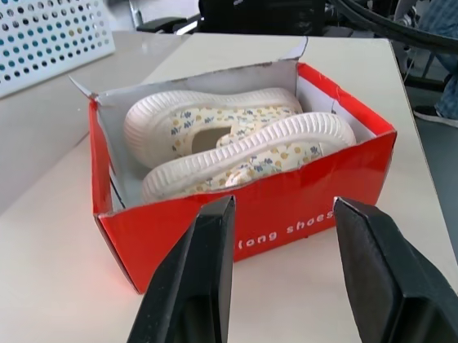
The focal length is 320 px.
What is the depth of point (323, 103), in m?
0.277
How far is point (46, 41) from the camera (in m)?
0.438
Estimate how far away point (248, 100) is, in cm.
26.5
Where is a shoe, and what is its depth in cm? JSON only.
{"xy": [164, 125], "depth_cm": 24.8}
